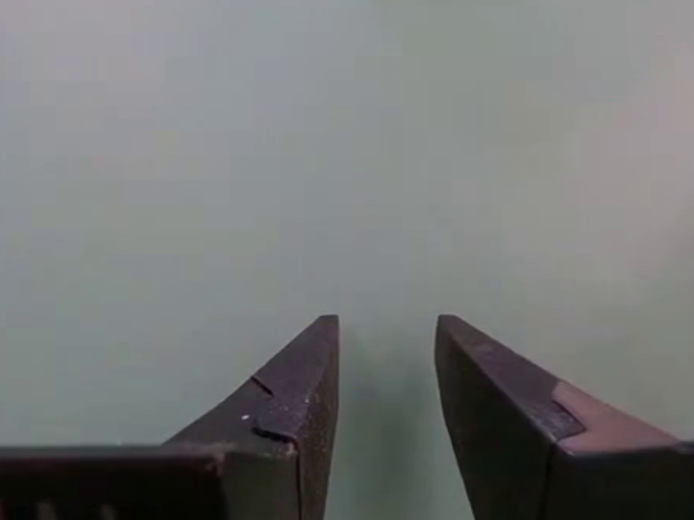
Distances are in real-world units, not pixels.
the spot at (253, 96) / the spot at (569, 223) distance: 0.091 m
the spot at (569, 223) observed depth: 0.125 m
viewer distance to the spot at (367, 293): 0.123 m
